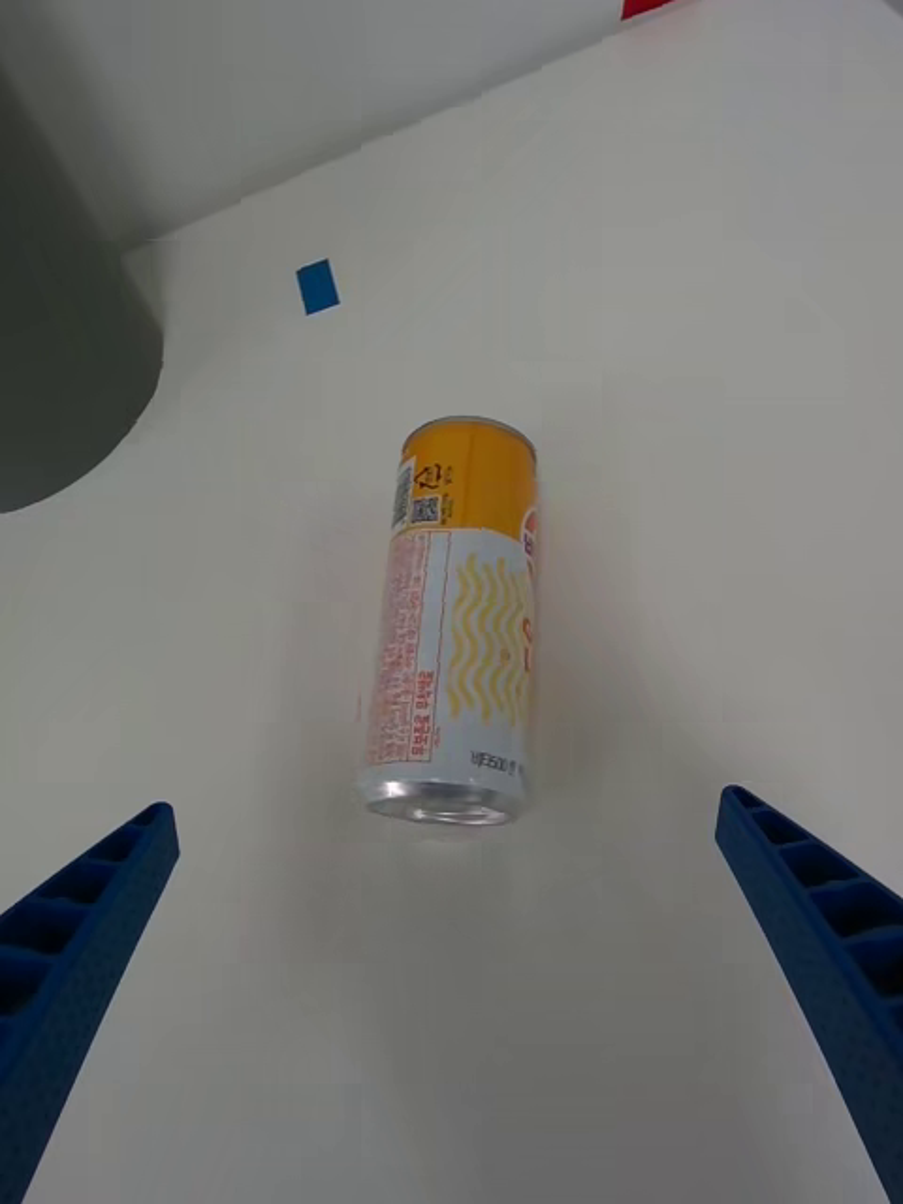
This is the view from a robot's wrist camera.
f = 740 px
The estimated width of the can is 5.0 centimeters.
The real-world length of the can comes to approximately 13.9 centimeters.
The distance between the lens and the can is 22.9 centimeters.
